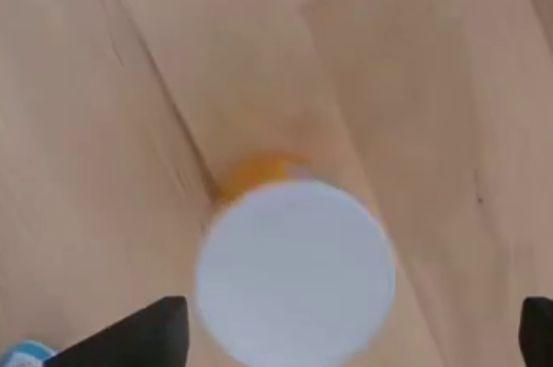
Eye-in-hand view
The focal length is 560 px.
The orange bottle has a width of 4.7 cm.
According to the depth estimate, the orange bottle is 12.8 cm from the camera.
